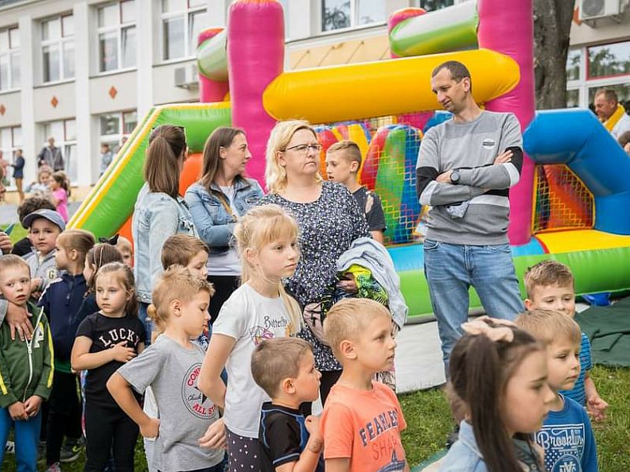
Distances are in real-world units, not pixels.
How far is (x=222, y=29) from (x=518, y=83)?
13.0 feet

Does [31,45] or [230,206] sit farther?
[31,45]

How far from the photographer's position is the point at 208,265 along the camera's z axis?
4355 millimetres

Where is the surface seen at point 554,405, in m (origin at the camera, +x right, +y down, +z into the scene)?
(0.69, 0.49, 2.30)

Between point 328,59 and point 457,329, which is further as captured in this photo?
point 328,59

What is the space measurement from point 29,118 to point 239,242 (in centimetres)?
2667

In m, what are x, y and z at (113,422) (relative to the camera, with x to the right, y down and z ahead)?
(-0.89, 0.82, 3.48)

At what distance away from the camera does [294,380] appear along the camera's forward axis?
2614mm

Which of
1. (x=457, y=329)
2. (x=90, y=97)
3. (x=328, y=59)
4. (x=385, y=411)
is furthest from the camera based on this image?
(x=90, y=97)

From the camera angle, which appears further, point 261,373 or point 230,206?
point 230,206

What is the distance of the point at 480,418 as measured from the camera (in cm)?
185

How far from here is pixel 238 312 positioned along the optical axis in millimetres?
2942

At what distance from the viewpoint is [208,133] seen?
756 cm

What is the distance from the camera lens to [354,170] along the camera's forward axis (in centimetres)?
506

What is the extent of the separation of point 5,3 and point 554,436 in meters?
28.9

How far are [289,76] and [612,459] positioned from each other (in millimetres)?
4018

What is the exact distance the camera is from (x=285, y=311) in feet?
10.1

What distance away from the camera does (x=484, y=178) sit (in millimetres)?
4021

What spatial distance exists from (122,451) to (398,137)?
433cm

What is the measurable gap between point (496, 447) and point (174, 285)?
171 cm

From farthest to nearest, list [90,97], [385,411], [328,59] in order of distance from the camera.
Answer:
1. [90,97]
2. [328,59]
3. [385,411]

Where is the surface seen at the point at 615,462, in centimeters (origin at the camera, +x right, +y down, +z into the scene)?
(147, 111, 395)

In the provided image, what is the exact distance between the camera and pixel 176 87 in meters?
23.3
